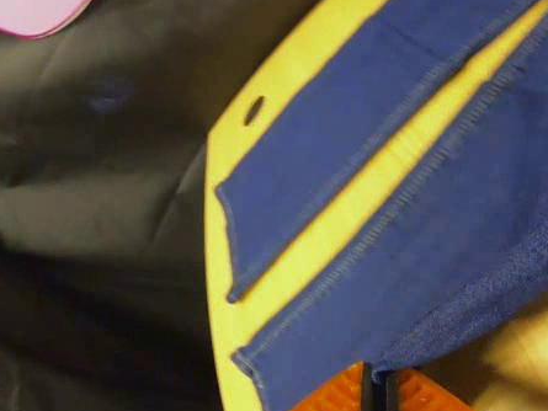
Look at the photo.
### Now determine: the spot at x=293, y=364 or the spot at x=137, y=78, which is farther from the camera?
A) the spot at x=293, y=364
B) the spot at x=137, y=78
B

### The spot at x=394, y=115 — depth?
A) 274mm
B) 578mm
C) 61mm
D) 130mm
A

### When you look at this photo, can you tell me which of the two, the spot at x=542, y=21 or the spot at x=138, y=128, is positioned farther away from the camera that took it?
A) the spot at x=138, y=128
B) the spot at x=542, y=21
A

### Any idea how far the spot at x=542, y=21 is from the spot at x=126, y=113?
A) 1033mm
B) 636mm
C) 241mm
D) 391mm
B

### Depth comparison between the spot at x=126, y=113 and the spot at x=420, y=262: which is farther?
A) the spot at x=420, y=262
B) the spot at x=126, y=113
B

